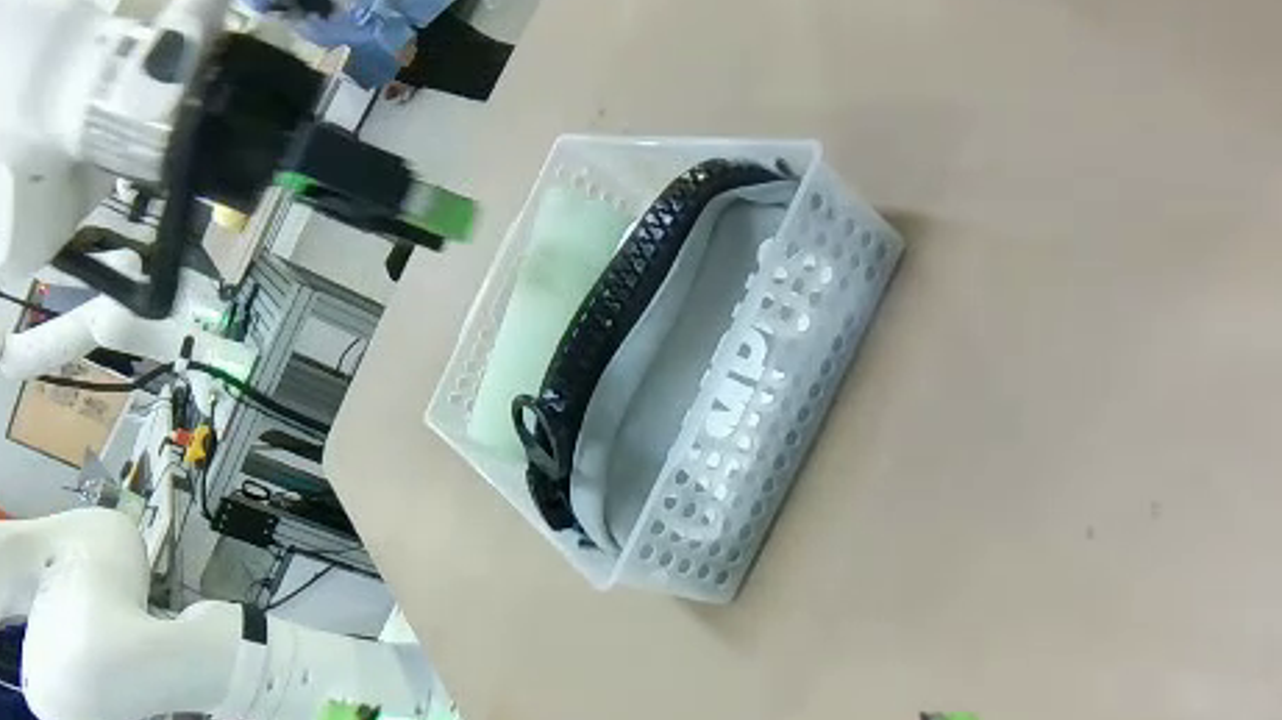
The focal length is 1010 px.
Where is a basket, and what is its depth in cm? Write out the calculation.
Pixel: (816, 287)
Edge pixels: (555, 547), (759, 139)
Size in pixels = √((759 - 555)² + (547 - 139)²) = 456 px
True size ≈ 21.3 cm
Depth = focal length · true size / size in pixels = 1010 · 21.3 / 456 = 47.2 cm
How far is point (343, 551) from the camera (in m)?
2.296
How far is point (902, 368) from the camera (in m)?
0.427
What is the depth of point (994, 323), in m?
0.393
